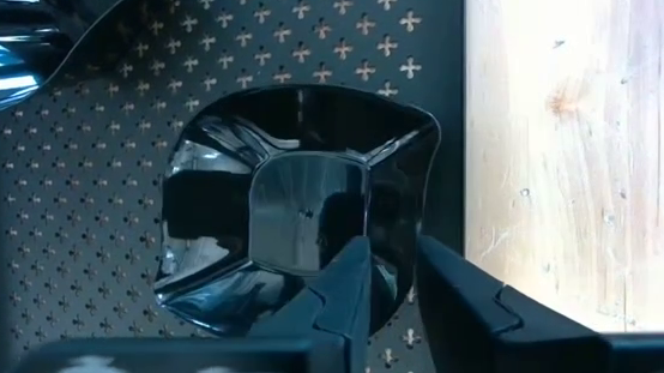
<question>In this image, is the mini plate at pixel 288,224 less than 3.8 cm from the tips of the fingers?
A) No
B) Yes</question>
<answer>A</answer>
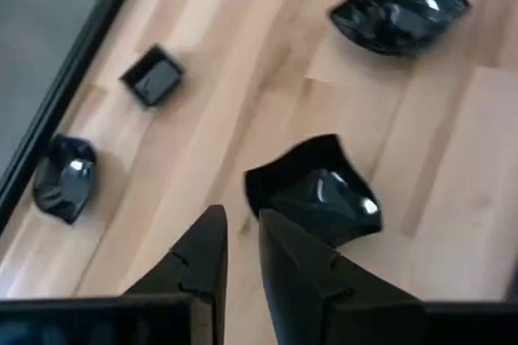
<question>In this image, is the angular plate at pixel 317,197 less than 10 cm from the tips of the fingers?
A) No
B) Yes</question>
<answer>A</answer>
